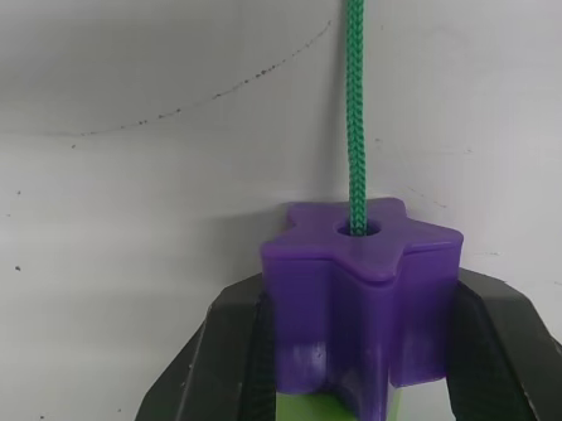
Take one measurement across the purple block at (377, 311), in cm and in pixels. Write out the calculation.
Real size: about 3.0 cm
Edges: (271, 298), (446, 321)
Size in the image = sqrt((446 - 271)^2 + (321 - 298)^2) = 177 px
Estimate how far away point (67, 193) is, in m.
0.098
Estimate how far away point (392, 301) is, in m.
0.075
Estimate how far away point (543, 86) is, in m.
0.092
